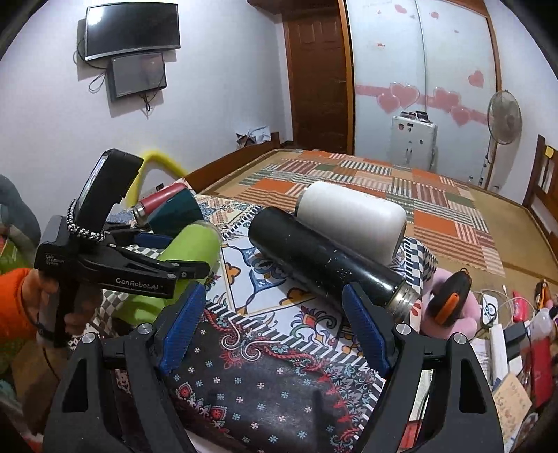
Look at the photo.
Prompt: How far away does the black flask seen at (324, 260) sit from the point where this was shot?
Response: About 197 mm

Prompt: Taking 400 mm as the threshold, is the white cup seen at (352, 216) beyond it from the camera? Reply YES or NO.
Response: NO

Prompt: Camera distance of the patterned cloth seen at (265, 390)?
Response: About 147 mm

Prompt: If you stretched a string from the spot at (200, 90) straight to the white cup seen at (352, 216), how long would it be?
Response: About 1781 mm

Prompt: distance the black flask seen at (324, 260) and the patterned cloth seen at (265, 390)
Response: About 132 mm

